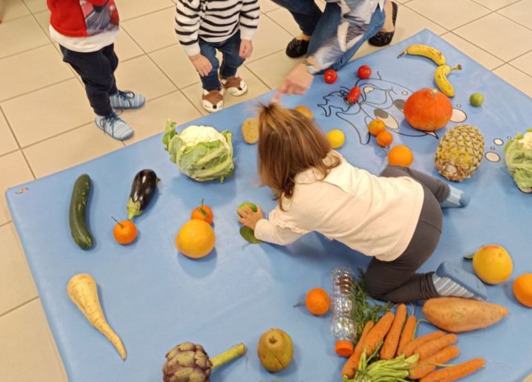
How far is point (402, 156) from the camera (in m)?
1.563
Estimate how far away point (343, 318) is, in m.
1.230
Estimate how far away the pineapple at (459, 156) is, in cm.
150.2
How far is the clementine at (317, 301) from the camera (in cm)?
122.5
